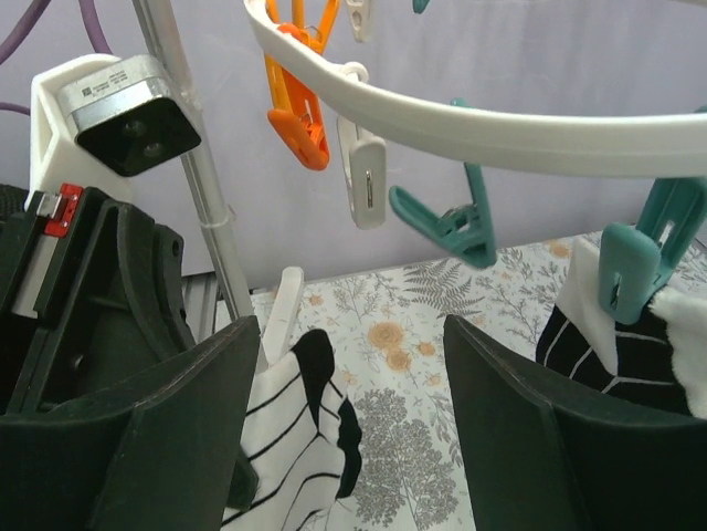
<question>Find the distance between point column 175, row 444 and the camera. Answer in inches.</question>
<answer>3.2 inches</answer>
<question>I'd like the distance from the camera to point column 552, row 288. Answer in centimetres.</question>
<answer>59.4 centimetres</answer>
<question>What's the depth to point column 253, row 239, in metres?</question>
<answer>0.628 metres</answer>
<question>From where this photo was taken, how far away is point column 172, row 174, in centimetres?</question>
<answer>55.0 centimetres</answer>
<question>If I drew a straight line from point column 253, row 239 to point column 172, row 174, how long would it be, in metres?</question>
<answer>0.139 metres</answer>
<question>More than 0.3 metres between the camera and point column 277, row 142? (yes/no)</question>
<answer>Yes</answer>
